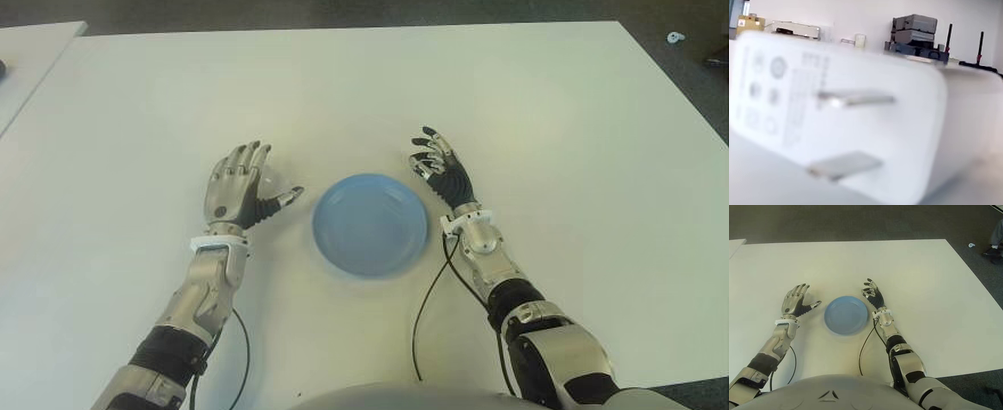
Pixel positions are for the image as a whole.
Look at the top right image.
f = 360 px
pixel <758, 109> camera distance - 9 centimetres
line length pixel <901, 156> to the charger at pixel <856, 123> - 1 centimetre
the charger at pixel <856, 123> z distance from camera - 7 centimetres
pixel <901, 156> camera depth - 7 centimetres
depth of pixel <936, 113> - 6 centimetres
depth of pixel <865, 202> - 7 centimetres
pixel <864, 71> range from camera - 7 centimetres
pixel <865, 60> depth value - 7 centimetres
